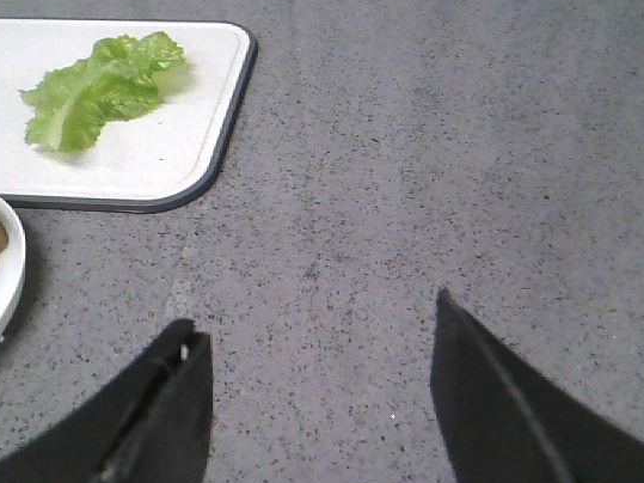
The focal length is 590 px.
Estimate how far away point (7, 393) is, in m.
0.314
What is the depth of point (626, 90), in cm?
47.1
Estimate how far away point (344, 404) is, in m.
0.301
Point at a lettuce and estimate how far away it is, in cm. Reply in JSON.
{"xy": [102, 91], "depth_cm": 47.1}
